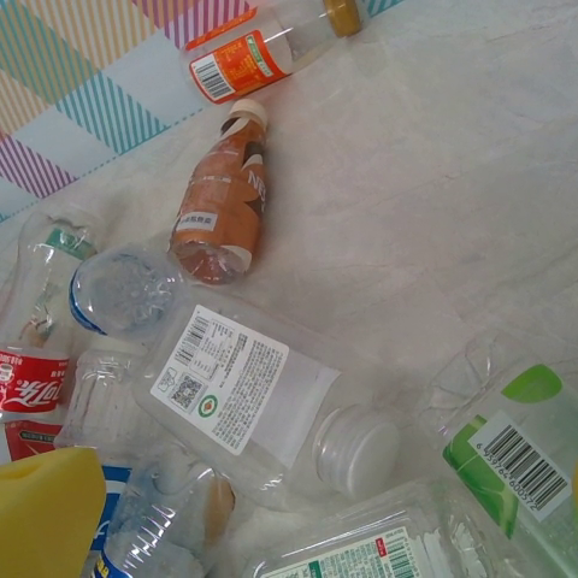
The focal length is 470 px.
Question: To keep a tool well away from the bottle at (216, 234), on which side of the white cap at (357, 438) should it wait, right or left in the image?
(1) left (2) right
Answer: 2

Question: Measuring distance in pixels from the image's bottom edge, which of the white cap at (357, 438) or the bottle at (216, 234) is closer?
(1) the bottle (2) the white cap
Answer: 2

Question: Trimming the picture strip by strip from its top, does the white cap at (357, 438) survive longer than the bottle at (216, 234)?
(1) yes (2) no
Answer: 1

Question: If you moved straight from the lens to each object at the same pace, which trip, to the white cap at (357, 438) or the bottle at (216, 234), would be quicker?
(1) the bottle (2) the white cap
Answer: 2

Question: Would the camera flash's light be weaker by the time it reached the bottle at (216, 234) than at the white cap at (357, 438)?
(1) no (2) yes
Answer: 2

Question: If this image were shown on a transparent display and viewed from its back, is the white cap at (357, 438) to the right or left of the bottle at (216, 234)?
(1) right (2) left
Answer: 2

